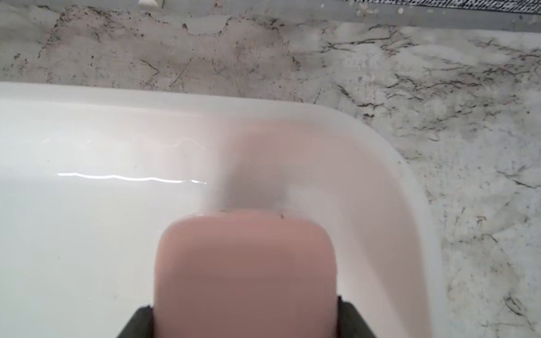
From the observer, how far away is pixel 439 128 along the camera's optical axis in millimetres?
209

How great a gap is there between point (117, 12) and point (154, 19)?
2.4cm

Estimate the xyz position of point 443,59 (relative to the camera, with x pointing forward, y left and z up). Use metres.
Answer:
(0.217, -0.115, 0.070)

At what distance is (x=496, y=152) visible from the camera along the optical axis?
0.213m

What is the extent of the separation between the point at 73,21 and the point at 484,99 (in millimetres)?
273

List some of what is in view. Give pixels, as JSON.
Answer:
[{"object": "pink sharpener", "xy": [244, 266]}]

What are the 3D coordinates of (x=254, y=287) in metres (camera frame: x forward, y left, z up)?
(0.081, 0.005, -0.029)

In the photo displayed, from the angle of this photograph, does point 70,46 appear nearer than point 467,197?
Yes

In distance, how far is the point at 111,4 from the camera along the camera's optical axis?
197mm

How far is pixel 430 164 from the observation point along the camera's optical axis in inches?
8.05

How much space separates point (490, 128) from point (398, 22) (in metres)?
0.090

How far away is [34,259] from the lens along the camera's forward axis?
0.156 metres

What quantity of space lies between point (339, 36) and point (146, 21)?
0.419 feet

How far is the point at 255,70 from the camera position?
0.639 ft

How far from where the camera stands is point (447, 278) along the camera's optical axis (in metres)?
0.196

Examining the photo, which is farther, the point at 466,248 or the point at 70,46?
the point at 466,248

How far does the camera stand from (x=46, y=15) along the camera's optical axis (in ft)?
0.585

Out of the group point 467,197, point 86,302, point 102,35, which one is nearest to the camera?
point 86,302
